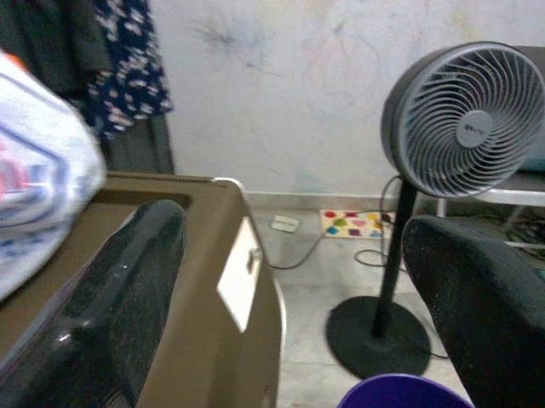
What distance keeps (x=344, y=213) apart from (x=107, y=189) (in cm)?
128.5

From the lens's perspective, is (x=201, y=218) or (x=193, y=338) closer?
(x=193, y=338)

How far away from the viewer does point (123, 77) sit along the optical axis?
0.935 m

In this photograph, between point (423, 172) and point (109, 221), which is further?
point (423, 172)

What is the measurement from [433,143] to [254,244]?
1.355 ft

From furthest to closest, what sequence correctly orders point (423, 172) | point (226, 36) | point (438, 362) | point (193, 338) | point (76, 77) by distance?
point (226, 36)
point (438, 362)
point (76, 77)
point (423, 172)
point (193, 338)

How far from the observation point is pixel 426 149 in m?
0.589

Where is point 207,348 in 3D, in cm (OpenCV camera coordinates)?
(-4.3, 9.2, 22.2)

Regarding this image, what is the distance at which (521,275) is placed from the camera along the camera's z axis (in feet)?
0.210

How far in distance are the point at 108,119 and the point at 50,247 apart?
70.7cm

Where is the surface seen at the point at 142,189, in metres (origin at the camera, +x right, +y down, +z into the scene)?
(-0.126, -0.016, 0.334)

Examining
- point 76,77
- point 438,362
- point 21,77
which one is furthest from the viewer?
point 438,362

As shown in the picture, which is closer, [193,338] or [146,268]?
[146,268]

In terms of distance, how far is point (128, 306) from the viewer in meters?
0.062

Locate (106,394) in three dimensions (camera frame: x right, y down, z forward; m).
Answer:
(-0.029, 0.033, 0.060)

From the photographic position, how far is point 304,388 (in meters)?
0.870

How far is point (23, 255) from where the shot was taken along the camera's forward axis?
0.216m

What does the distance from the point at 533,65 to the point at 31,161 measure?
69.3cm

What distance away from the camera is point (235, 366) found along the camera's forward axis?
25.9 cm

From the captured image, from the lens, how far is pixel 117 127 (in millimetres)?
883

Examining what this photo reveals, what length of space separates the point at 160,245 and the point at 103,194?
28.9 cm

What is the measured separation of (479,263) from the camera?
0.069 m

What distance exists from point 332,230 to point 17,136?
1.282 meters
